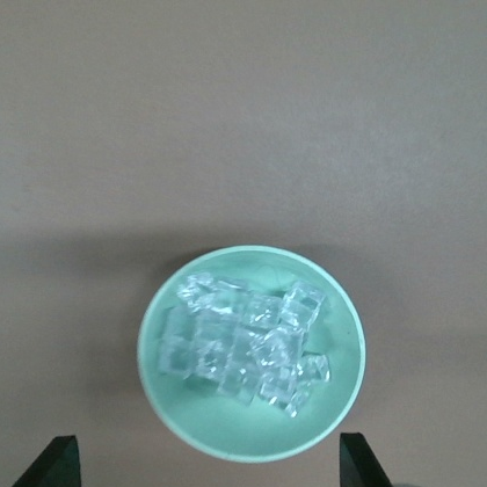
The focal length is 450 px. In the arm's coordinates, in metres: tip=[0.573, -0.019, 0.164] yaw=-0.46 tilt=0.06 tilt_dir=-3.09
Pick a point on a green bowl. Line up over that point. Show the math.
Green bowl: at (232, 431)
Where the gripper would land: (231, 342)
Error right in the picture ≈ 0.000 m
Error up in the picture ≈ -0.059 m
Picture right, in the arm's axes = (cos(yaw), sin(yaw)) = (cos(-0.46), sin(-0.46)) = (0.896, -0.444)
Picture up, in the arm's axes = (-sin(yaw), cos(yaw)) = (0.444, 0.896)
Move = error right * picture right + error up * picture up = 0.000 * (0.896, -0.444) + (-0.059) * (0.444, 0.896) = (-0.026, -0.053) m
New position = tip + move = (0.573, -0.019) + (-0.026, -0.053) = (0.547, -0.072) m
Distance to move = sqrt((-0.026)^2 + (-0.053)^2) = 0.059 m
Lined up before moving (within 0.02 m)? 0.059 >= 0.02, so no
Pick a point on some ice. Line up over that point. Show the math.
Ice: at (302, 300)
Where the gripper would land: (231, 342)
Error right in the picture ≈ 0.046 m
Error up in the picture ≈ 0.026 m
Picture right, in the arm's axes = (cos(yaw), sin(yaw)) = (cos(-0.46), sin(-0.46)) = (0.896, -0.444)
Picture up, in the arm's axes = (-sin(yaw), cos(yaw)) = (0.444, 0.896)
Move = error right * picture right + error up * picture up = 0.046 * (0.896, -0.444) + 0.026 * (0.444, 0.896) = (0.053, 0.003) m
New position = tip + move = (0.573, -0.019) + (0.053, 0.003) = (0.626, -0.016) m
Distance to move = sqrt(0.053^2 + 0.003^2) = 0.053 m
Lined up before moving (within 0.02 m)? 0.053 >= 0.02, so no
